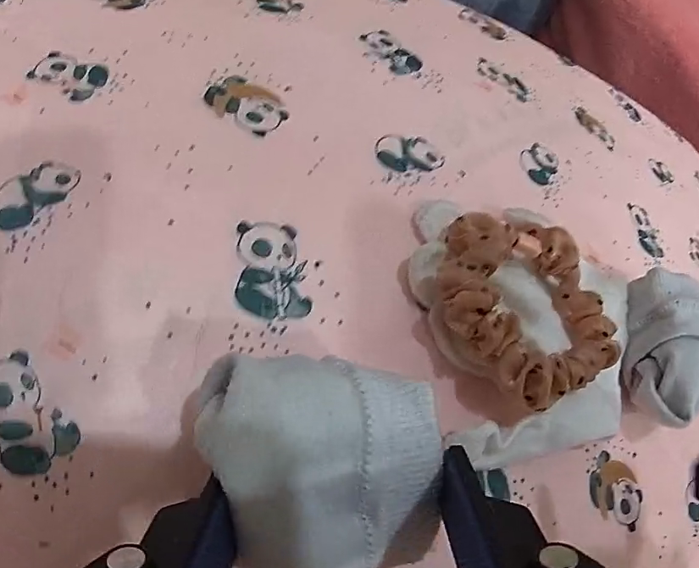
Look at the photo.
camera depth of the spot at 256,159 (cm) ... 18.6
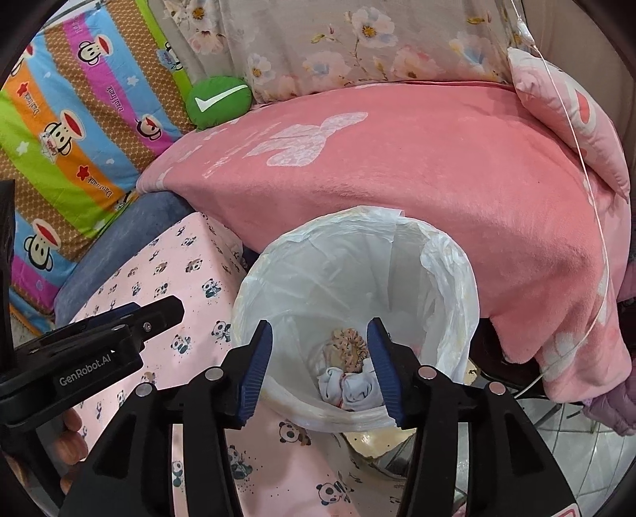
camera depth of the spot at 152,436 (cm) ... 4.8
